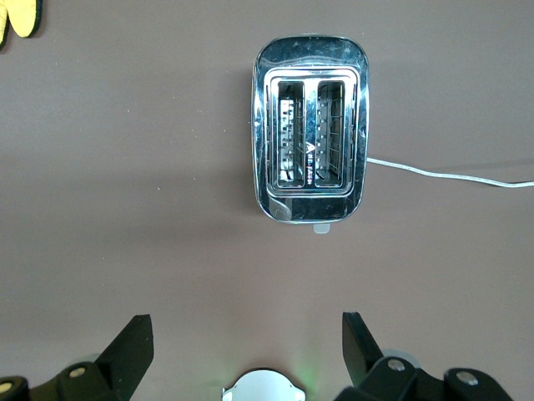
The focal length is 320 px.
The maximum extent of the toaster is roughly 0.24 meters.
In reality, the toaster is 0.15 meters wide.
